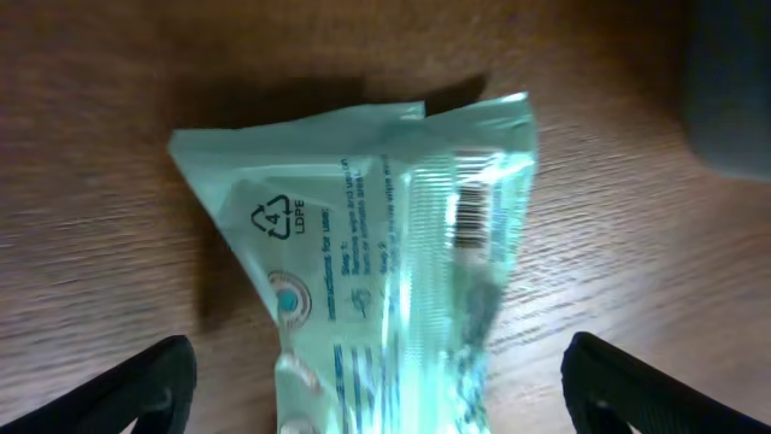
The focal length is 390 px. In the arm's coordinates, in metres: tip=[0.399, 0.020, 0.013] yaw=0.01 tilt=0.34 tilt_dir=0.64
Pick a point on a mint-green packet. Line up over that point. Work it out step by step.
Mint-green packet: pixel (363, 198)
Where the gripper would land: (382, 356)
Offset right in the image ≈ -0.006 m
Offset up in the image ≈ 0.041 m
Image right, in the arm's axes = (cos(yaw), sin(yaw)) = (cos(0.01), sin(0.01)) = (1.000, 0.010)
Image up, in the arm's axes = (-sin(yaw), cos(yaw)) = (-0.010, 1.000)
Move = offset right · image right + offset up · image up = -0.006 · (1.000, 0.010) + 0.041 · (-0.010, 1.000) = (-0.006, 0.041) m
Goal = tip + move = (0.399, 0.020) + (-0.006, 0.041) = (0.393, 0.061) m
Length of the move = √((-0.006)² + 0.041²) = 0.041 m
Lined up before moving (within 0.02 m)? 0.041 ≥ 0.02, so no
